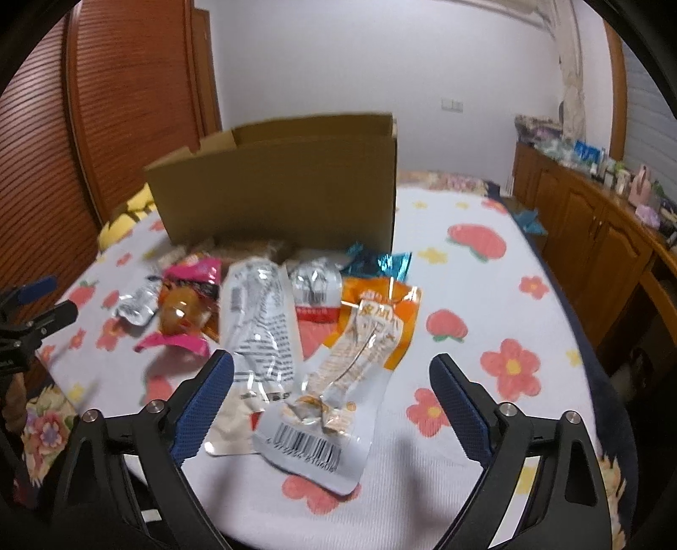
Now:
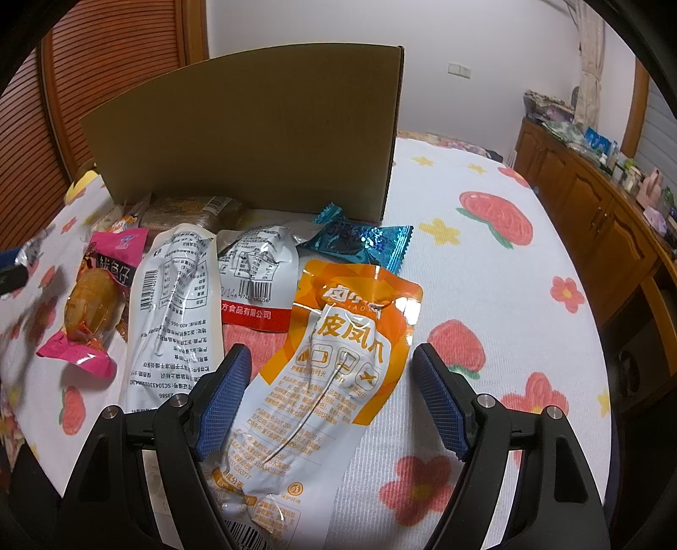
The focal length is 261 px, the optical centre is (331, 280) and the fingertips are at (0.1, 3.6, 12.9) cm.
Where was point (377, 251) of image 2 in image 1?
[389, 270]
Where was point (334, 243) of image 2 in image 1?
[361, 268]
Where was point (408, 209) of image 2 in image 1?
[409, 241]
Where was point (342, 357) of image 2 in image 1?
[375, 325]
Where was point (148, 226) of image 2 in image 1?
[220, 260]
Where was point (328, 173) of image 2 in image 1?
[353, 220]
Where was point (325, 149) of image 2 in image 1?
[350, 204]
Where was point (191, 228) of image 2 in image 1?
[261, 260]
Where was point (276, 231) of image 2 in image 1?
[324, 261]
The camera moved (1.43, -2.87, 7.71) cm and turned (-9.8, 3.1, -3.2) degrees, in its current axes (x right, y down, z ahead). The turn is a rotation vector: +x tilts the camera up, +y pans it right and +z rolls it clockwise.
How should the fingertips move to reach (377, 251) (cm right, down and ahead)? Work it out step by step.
Same point in image 1: (389, 270)
Lens distortion: small
With the camera's turn undone = (389, 270) rotated by (9.8, -3.1, 3.2) degrees = (377, 228)
Parallax in y = 228 − 251 = -23 px
Pixels from centre = 228 − 280 = -52 px
Depth = (focal length × move down − pixels from centre × move ahead) / parallax = (261 × (-2.87) − (-52) × 7.71) / (-23) = (-749.07 − (-400.92)) / (-23) = -348.15 / (-23) = 15.1 cm
Right of the camera = (x − centre x) × depth / focal length = (377 − 331) × 15.1 / 261 = 2.7 cm
Down from the camera = (y − centre y) × depth / focal length = (251 − 280) × 15.1 / 261 = -1.7 cm
Offset = (right, down, depth) − fingertips = (2.7, -1.7, 15.1) − (0.1, 3.6, 12.9) = (2.6, -5.3, 2.2) cm
If I closed now, would that point be between the fingertips? no
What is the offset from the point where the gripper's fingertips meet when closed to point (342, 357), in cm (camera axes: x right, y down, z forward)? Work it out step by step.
Same point in image 1: (375, 325)
Lens distortion: small
With the camera's turn undone = (375, 325) rotated by (9.8, -3.1, 3.2) degrees = (359, 282)
Parallax in y = 282 − 357 = -75 px
Pixels from centre = 282 − 280 = 2 px
Depth = (focal length × move down − pixels from centre × move ahead) / parallax = (261 × (-2.87) − 2 × 7.71) / (-75) = (-749.07 − 15.42) / (-75) = -764.49 / (-75) = 10.2 cm
Right of the camera = (x − centre x) × depth / focal length = (342 − 331) × 10.2 / 261 = 0.4 cm
Down from the camera = (y − centre y) × depth / focal length = (357 − 280) × 10.2 / 261 = 3.0 cm
Offset = (right, down, depth) − fingertips = (0.4, 3.0, 10.2) − (0.1, 3.6, 12.9) = (0.3, -0.6, -2.7) cm
If I closed now, would that point be between the fingertips? maybe
